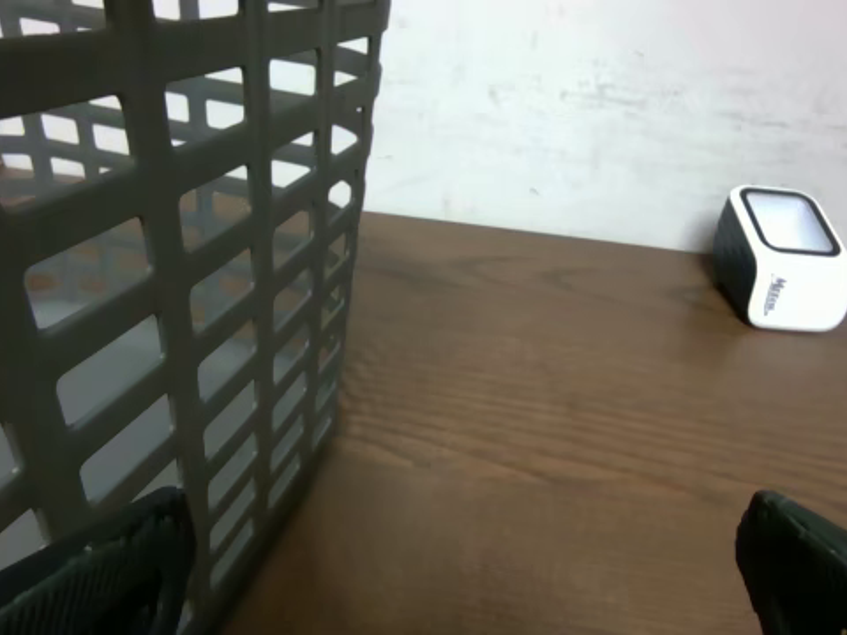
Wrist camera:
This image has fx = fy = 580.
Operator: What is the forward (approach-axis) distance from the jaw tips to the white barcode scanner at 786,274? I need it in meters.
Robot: Around 0.353m
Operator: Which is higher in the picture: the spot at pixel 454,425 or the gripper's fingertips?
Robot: The spot at pixel 454,425
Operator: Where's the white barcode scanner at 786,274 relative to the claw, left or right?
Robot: Right
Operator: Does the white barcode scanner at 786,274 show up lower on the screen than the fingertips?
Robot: No
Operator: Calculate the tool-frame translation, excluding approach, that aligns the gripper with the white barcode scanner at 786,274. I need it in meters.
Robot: 0.259m right; 0.096m down
